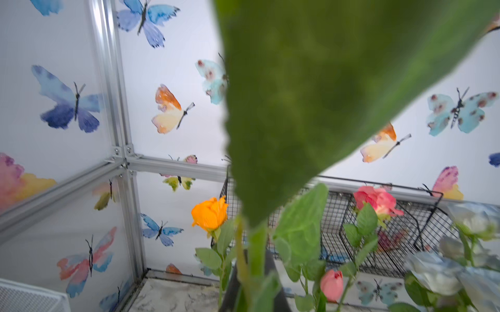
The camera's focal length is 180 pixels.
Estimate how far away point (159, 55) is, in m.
0.399
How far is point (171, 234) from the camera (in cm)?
56.6
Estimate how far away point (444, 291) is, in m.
0.271
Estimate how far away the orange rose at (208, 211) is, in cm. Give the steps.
Physical size ~ 5.0 cm
Edges: (204, 201), (216, 228)
Size in pixels = sqrt((216 - 204)**2 + (228 - 201)**2) = 30 px
Depth = focal length * physical size / size in pixels = 180 * 5.0 / 30 = 30.0 cm
